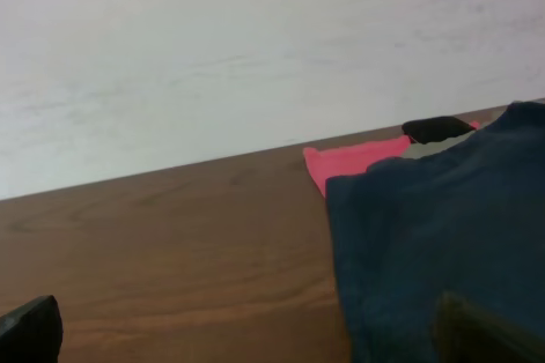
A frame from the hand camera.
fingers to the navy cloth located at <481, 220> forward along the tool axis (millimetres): 189
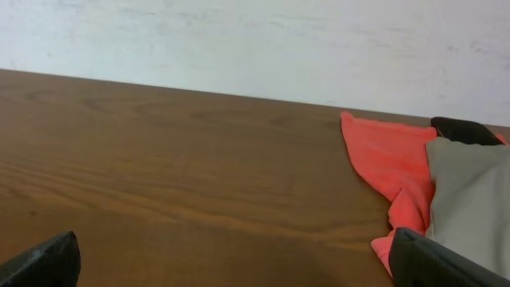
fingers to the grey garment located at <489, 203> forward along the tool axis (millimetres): 171
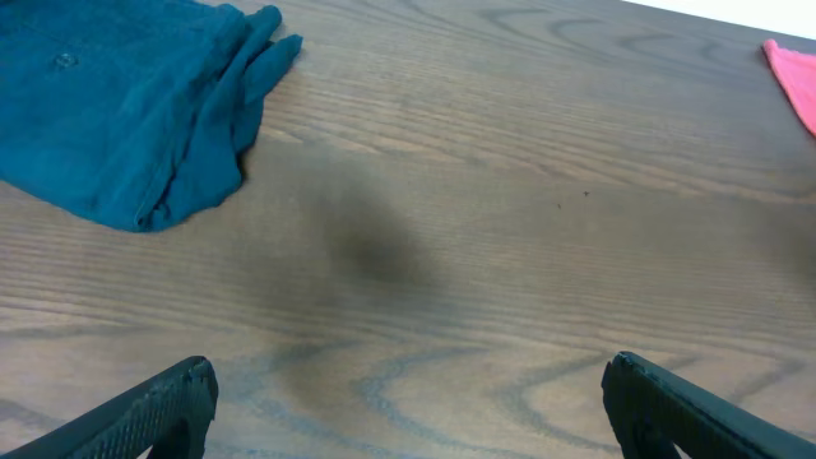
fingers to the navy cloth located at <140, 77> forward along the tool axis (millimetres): 306
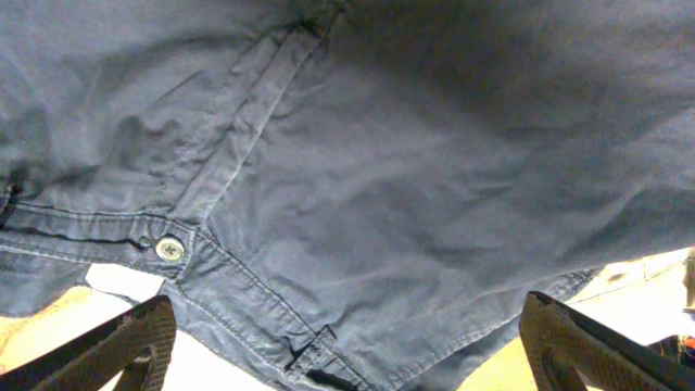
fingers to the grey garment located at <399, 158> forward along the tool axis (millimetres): 144
